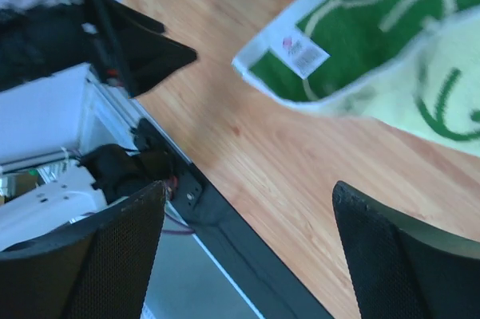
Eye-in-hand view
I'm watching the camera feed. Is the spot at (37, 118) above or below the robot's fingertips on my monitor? above
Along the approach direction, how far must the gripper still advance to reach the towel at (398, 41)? 200 millimeters
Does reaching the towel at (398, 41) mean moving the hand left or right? right
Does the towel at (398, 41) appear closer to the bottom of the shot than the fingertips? no
